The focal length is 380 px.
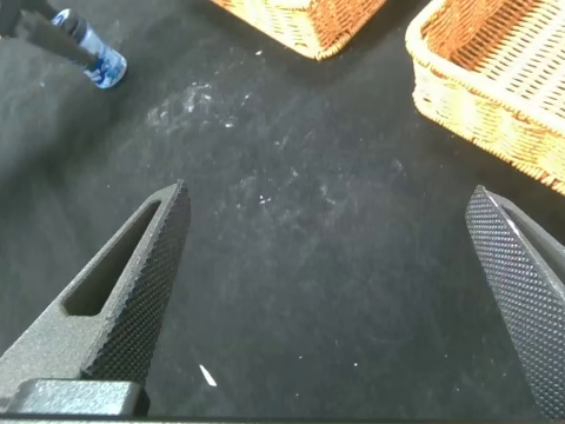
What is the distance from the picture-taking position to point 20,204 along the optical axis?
1.545 feet

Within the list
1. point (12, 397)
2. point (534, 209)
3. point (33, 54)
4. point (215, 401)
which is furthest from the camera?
point (33, 54)

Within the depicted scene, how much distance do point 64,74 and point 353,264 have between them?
1.648 ft

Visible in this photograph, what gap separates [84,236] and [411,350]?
34.1 centimetres

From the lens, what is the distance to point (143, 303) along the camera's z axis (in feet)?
0.306

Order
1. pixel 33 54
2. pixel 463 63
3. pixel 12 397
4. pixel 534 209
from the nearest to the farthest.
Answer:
pixel 12 397
pixel 534 209
pixel 463 63
pixel 33 54

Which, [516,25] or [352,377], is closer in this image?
[352,377]

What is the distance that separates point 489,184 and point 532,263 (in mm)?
209

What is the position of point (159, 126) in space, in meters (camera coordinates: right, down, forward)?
(-0.136, -0.095, 0.431)

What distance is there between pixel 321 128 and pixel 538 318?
0.927ft

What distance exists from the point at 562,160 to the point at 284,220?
0.202 m

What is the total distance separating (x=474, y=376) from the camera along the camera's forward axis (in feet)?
0.754

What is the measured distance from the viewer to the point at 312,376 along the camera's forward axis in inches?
10.57

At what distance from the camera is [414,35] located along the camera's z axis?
0.862 feet

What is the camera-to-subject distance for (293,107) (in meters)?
0.369

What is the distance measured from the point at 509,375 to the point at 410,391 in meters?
0.060

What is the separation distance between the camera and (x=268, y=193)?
0.342 m

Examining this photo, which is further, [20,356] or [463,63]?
[463,63]

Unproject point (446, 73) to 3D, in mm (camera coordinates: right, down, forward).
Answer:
(106, -90, 243)

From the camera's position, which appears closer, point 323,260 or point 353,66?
point 323,260

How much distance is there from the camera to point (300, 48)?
0.386 m

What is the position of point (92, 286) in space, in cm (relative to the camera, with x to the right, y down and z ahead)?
(-4.4, 1.7, 9.0)

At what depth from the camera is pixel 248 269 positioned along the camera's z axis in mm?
321
